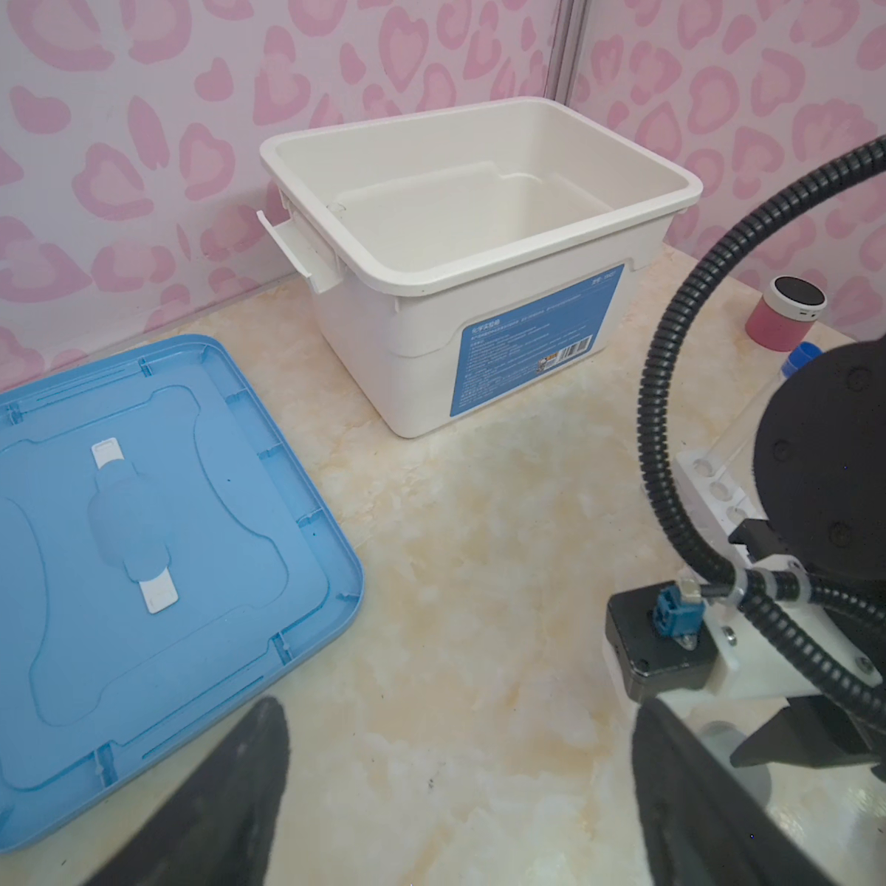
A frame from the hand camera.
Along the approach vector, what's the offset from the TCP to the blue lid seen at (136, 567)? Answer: It's 8.6 in.
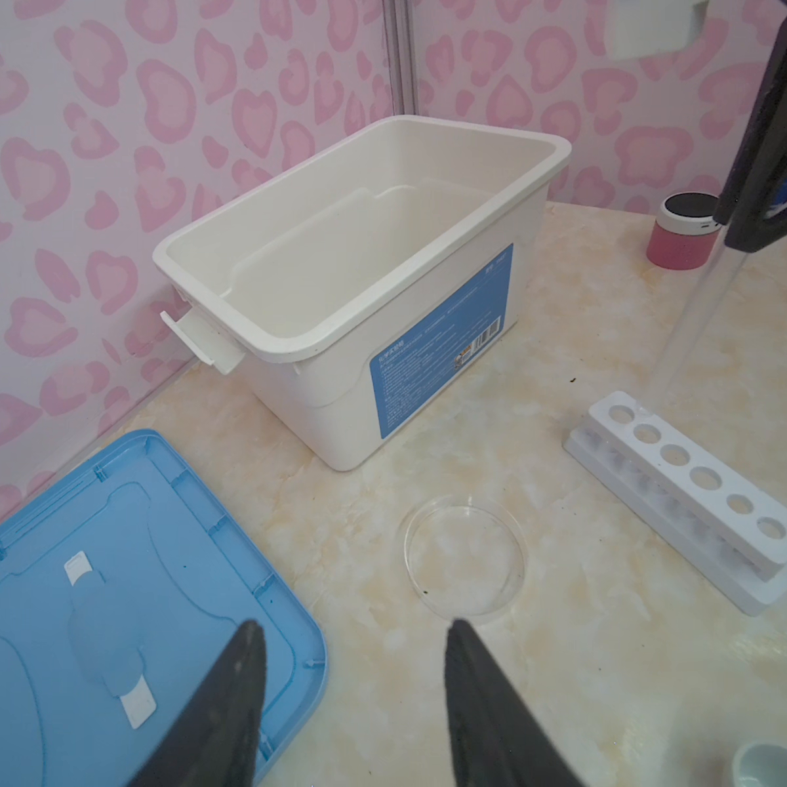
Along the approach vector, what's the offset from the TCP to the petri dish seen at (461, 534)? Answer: It's 8.1 in.
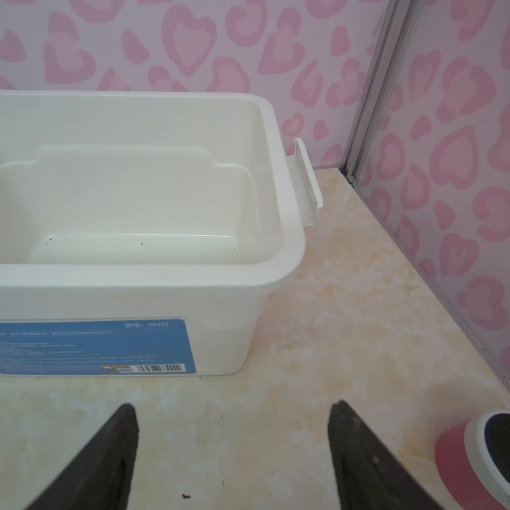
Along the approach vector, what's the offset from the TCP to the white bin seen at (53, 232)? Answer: It's 12.1 in.
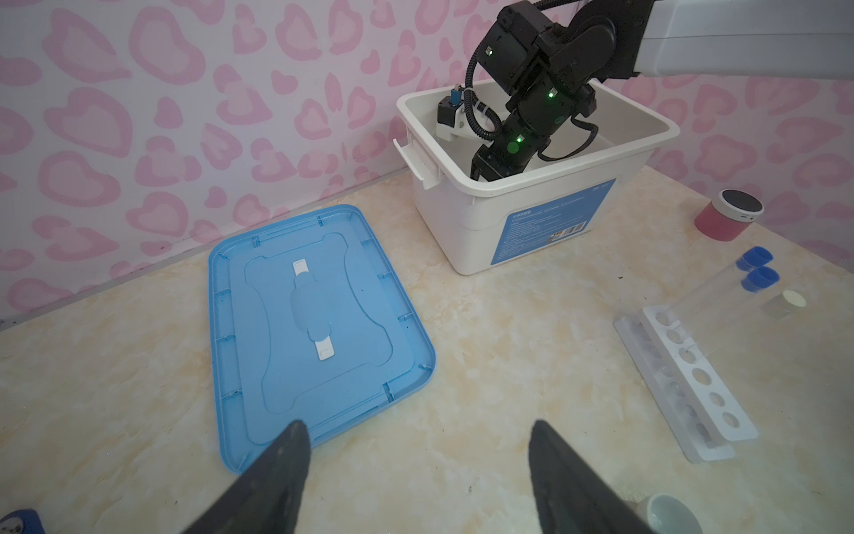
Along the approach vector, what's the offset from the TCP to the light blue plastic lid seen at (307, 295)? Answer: It's 12.0 in.
